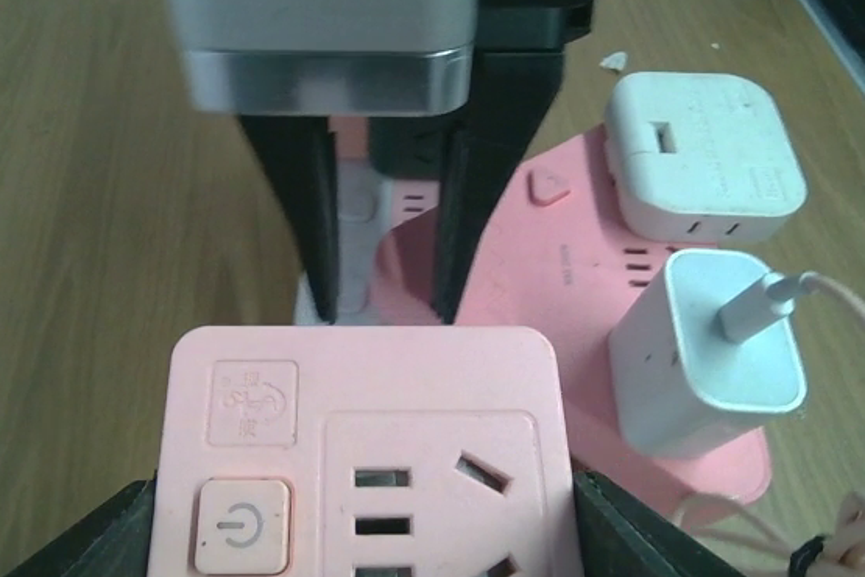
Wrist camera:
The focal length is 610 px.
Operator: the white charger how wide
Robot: 1.9 inches.
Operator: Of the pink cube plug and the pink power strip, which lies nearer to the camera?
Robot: The pink cube plug.
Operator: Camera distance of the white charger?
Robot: 5.7 inches.
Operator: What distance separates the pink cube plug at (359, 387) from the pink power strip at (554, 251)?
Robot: 5.3 inches.
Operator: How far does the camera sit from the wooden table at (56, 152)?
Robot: 12.3 inches.
